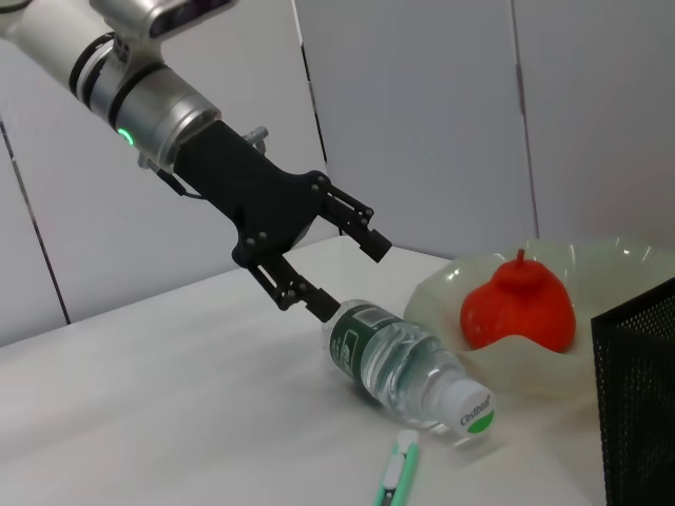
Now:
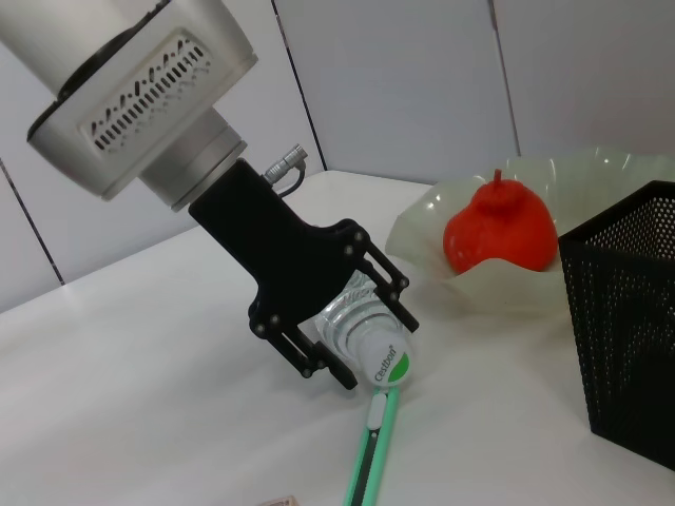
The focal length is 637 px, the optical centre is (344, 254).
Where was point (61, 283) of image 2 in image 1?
[67, 322]
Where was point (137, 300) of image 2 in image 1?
[144, 346]
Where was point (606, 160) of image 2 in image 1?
[626, 251]
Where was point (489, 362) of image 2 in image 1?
[504, 441]
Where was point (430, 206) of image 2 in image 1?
[450, 278]
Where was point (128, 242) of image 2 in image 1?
[139, 288]
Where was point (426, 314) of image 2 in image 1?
hidden
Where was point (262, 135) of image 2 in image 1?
hidden
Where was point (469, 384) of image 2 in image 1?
[483, 462]
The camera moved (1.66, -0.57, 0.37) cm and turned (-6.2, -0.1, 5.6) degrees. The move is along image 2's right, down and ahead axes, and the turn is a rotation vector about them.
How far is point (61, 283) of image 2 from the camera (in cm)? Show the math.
Same point in image 1: (67, 322)
Lens distortion: small
Corrected for the turn = (67, 322) rotated by (6.2, 0.1, -5.6) degrees = (75, 279)
Parallax in x = 75 - 61 = 14 px
Pixels from centre = 75 - 344 = -269 px
Depth = (focal length × move right - pixels from centre × move ahead) / parallax = (637 × 1.66 - (-269) × 0.37) / 14 = (1057.42 - (-99.53)) / 14 = 1156.95 / 14 = 82.6 cm
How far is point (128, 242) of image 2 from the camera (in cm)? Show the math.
Same point in image 1: (139, 288)
Lens distortion: small
Corrected for the turn = (139, 288) rotated by (6.2, 0.1, -5.6) degrees = (141, 239)
Parallax in x = 141 - 128 = 13 px
Pixels from centre = 141 - 344 = -203 px
Depth = (focal length × move right - pixels from centre × move ahead) / parallax = (637 × 1.66 - (-203) × 0.37) / 13 = (1057.42 - (-75.11)) / 13 = 1132.53 / 13 = 87.1 cm
